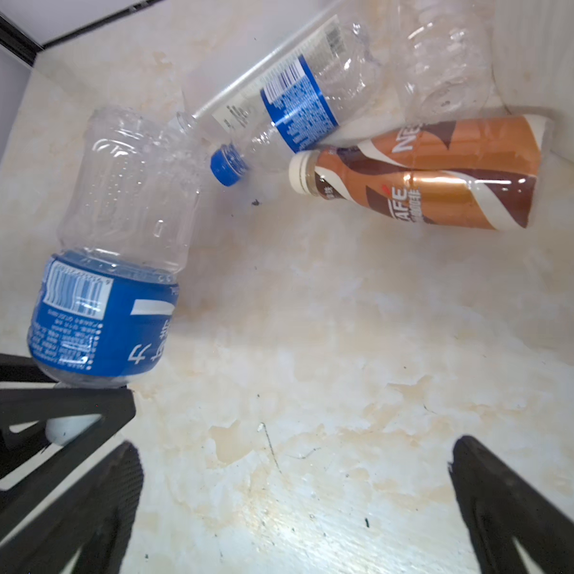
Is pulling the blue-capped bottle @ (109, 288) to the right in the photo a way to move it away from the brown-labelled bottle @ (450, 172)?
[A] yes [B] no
[B]
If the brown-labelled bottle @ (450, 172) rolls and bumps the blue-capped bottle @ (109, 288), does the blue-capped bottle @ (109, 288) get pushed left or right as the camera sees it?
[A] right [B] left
[B]
